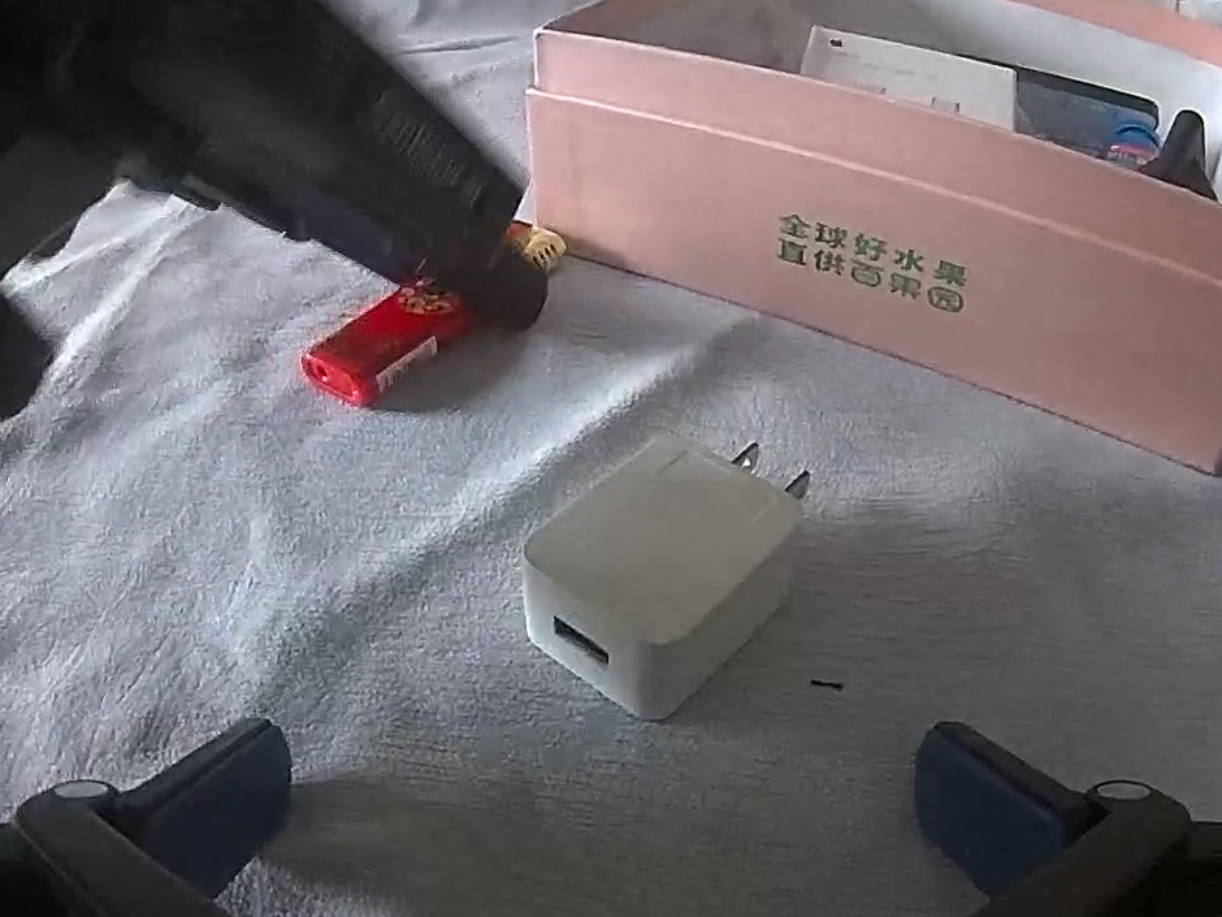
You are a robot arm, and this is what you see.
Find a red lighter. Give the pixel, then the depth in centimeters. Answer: (384, 347), 23 centimeters
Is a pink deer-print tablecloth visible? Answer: No
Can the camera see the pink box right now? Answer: Yes
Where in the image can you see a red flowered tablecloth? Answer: This image doesn't seem to have a red flowered tablecloth in it.
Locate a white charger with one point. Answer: (658, 580)
